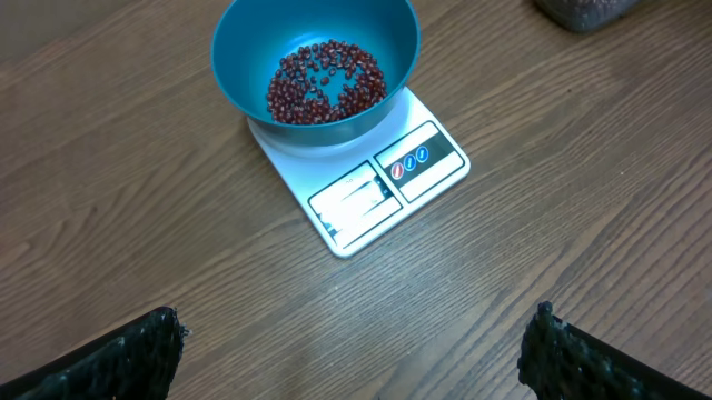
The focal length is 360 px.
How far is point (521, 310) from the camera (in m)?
0.300
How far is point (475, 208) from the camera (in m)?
0.334
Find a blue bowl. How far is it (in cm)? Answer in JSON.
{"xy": [265, 27], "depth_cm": 33.5}
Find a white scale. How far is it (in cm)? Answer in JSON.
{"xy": [362, 182], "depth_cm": 32.8}
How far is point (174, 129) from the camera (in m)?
0.386
